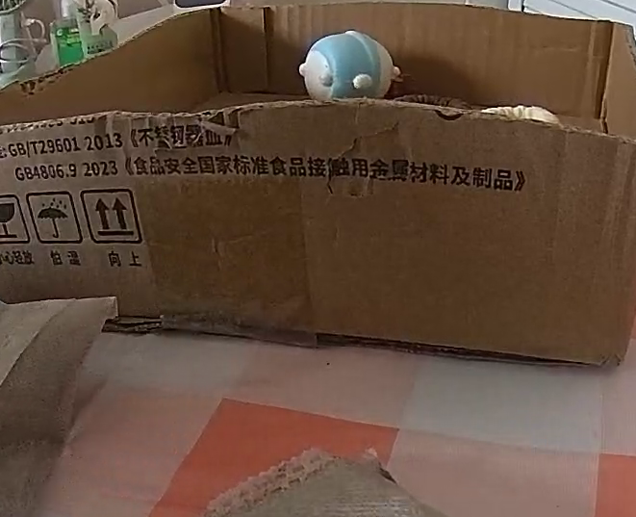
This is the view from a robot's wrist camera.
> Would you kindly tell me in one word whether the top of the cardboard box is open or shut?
Open
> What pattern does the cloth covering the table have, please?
Red, pink and white checks
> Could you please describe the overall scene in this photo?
A brown cardboard box with printed Chinese text and handling symbols sits on a checked cloth, with a rounded blue and white object and a few other items showing above its front edge. Brownish-grey fabric-like pieces are in the foreground, and a bottle with green contents is in the background at the upper left.
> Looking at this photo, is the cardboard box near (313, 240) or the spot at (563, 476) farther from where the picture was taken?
The cardboard box near (313, 240).
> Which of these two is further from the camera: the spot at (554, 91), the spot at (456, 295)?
The spot at (554, 91).
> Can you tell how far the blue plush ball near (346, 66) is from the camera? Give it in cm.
Roughly 38.5 cm.
